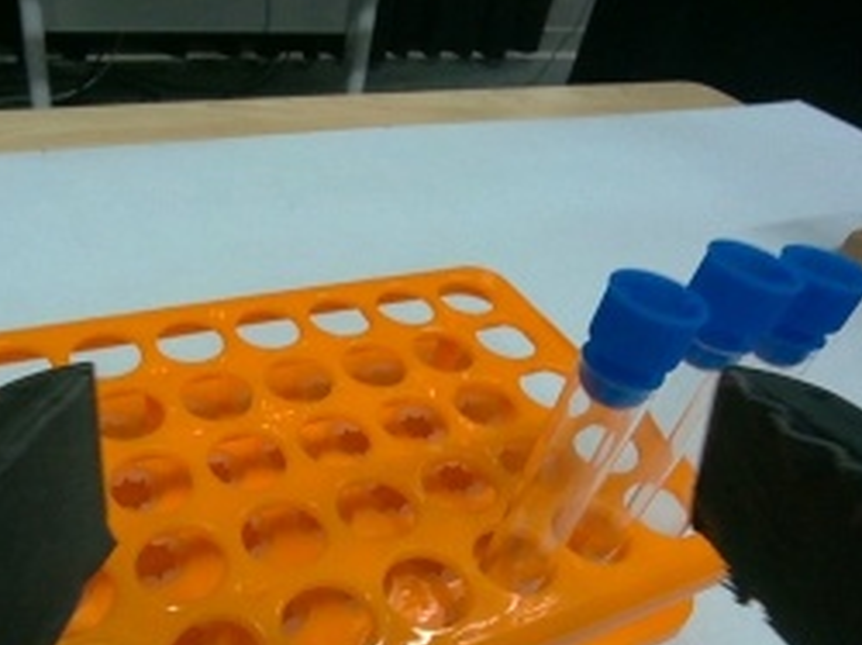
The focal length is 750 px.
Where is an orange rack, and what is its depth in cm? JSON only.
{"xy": [298, 636], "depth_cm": 14.9}
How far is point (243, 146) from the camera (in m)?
0.41
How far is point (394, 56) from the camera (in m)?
2.36
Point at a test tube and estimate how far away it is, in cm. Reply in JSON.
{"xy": [649, 319], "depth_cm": 11.5}
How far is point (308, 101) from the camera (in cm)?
51.9
